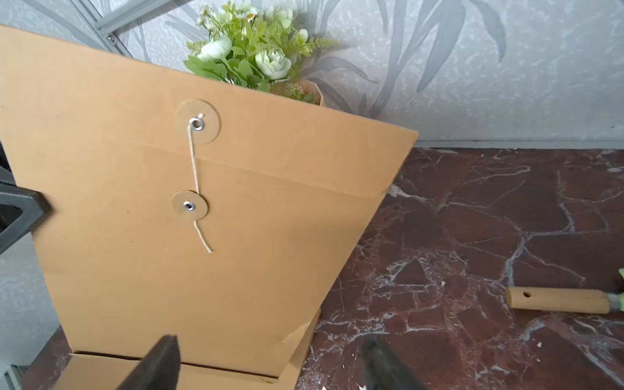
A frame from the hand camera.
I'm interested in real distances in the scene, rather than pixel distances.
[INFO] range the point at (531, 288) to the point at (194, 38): 72 cm
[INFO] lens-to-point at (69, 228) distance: 18 cm
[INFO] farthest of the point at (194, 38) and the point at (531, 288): the point at (194, 38)
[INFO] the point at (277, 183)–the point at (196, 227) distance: 7 cm
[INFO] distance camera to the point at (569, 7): 39 cm
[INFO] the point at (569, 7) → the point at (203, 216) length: 49 cm
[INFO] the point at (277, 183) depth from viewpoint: 17 cm
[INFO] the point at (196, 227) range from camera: 19 cm
